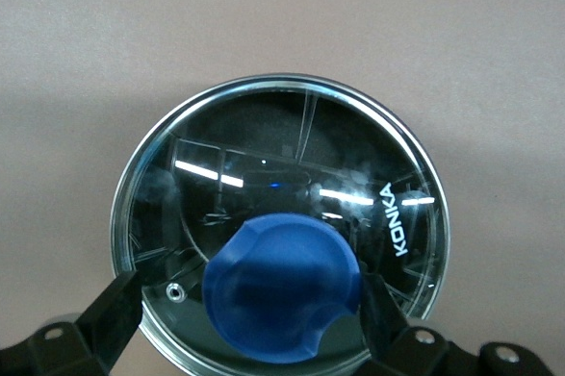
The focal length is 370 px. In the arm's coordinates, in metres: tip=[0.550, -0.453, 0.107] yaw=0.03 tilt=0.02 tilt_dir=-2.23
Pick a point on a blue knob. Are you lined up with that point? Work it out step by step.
Blue knob: pixel (282, 288)
Going straight down, the gripper lands at: (252, 295)
Error right in the picture ~ 0.013 m
Error up in the picture ~ 0.014 m
Picture right, in the arm's axes = (cos(yaw), sin(yaw)) = (cos(0.03), sin(0.03)) = (1.000, 0.030)
Picture up, in the arm's axes = (-sin(yaw), cos(yaw)) = (-0.030, 1.000)
Move = error right * picture right + error up * picture up = 0.013 * (1.000, 0.030) + 0.014 * (-0.030, 1.000) = (0.013, 0.014) m
New position = tip + move = (0.550, -0.453) + (0.013, 0.014) = (0.563, -0.439) m
Length of the move = sqrt(0.013**2 + 0.014**2) = 0.019 m
Lined up (within 0.02 m)? 0.019 < 0.02, so yes
